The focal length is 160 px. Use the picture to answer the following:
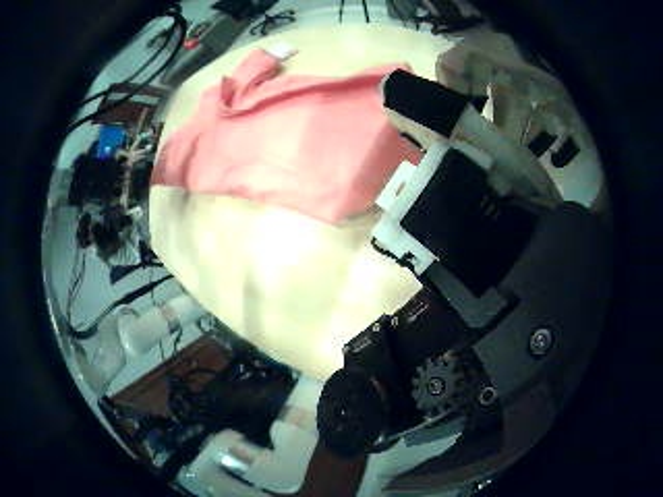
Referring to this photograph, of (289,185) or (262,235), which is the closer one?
(289,185)

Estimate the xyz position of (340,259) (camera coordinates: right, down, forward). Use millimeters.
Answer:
(20, 22, 216)

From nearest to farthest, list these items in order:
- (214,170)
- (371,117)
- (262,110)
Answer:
(371,117) → (262,110) → (214,170)

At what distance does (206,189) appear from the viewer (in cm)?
22.9

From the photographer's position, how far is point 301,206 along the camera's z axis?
0.22 metres

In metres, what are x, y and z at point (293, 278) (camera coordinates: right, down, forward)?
(-0.053, 0.055, 0.245)

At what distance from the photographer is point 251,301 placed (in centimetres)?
28.5

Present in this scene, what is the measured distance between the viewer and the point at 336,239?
8.35 inches

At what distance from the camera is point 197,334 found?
3.962 ft

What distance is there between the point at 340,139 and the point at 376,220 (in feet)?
0.39

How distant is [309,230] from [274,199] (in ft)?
0.24

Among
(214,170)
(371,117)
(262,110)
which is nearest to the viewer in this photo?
(371,117)

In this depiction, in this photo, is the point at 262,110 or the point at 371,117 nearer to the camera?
the point at 371,117

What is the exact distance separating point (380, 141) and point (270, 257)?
23.6 centimetres

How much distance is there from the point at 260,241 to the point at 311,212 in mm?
106

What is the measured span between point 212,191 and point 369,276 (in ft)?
0.97

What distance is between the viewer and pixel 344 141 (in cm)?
18.4

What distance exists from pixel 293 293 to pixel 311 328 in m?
0.07

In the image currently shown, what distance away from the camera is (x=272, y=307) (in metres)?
0.27

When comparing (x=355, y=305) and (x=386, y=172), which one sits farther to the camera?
(x=355, y=305)

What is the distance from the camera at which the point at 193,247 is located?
0.32m

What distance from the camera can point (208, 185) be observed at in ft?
0.74

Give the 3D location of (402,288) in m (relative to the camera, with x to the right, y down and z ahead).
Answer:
(0.105, 0.061, 0.197)
